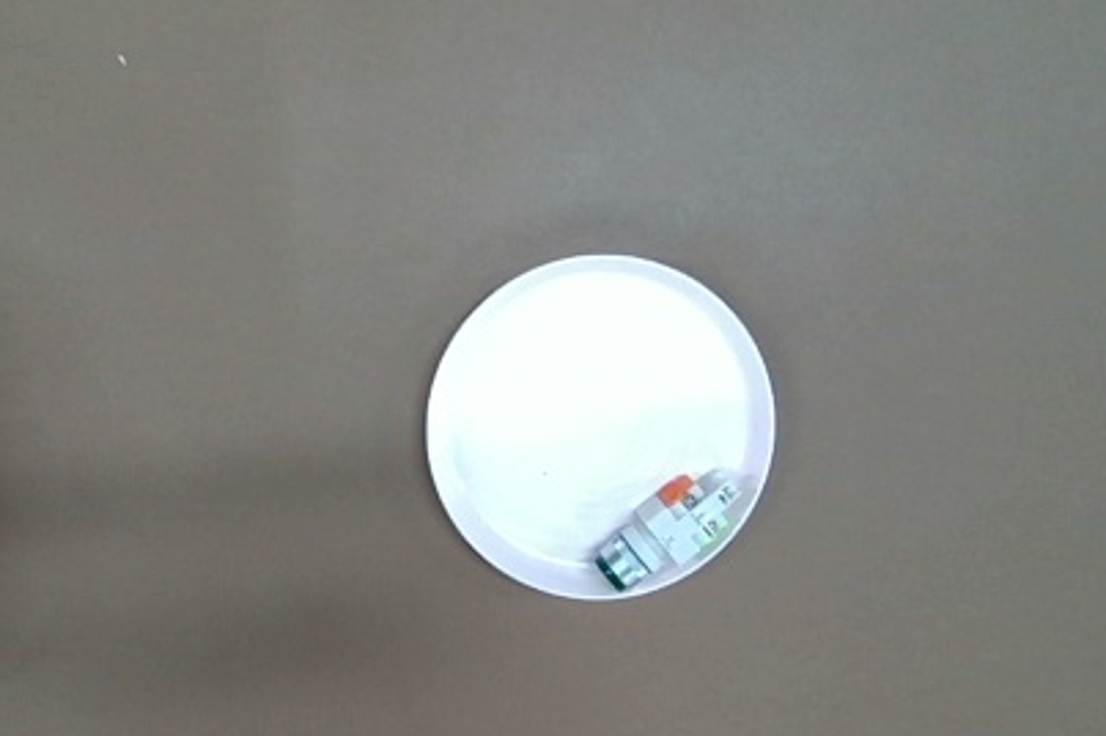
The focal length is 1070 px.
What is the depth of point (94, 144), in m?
0.57
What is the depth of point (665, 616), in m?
0.60
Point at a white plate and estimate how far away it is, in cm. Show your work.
Position in the image: (602, 380)
Edge pixels: (426, 427), (772, 427)
Apparent size = 772 − 426 = 346 px
True size ≈ 18.5 cm
Depth = focal length × true size ÷ apparent size = 1070 × 18.5 ÷ 346 = 57.2 cm
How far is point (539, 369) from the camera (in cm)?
57.4
